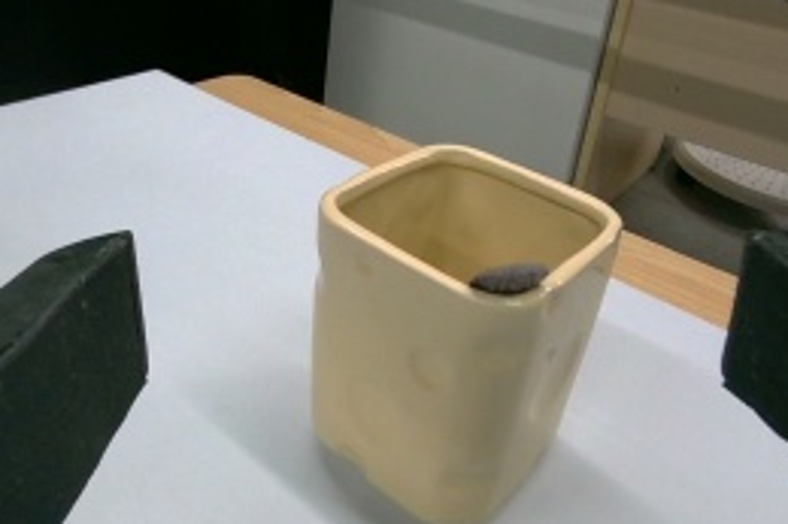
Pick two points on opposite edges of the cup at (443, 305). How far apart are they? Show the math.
Actual size: about 12.9 cm
Edge pixels: (379, 491), (494, 159)
Size in the image = sqrt((494 - 379)^2 + (491 - 159)^2) = 351 px
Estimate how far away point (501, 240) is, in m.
0.260
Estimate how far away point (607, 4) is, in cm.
132.4
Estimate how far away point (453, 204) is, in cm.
26.5
